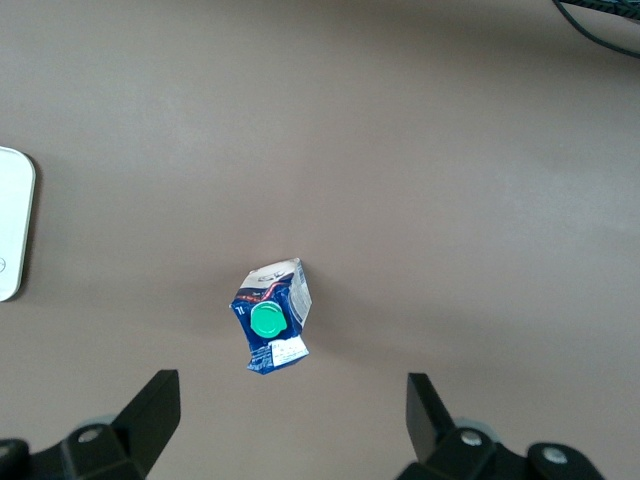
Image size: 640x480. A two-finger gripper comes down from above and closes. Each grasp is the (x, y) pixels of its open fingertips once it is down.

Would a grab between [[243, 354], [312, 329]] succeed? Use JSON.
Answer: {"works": true}

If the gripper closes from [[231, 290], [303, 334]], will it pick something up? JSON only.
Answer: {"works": false, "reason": "finger_hits_object"}

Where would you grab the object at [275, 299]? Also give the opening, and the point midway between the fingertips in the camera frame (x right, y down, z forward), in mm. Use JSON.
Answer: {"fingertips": [[239, 330], [305, 311]], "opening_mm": 72, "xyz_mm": [-52, 82, 398]}

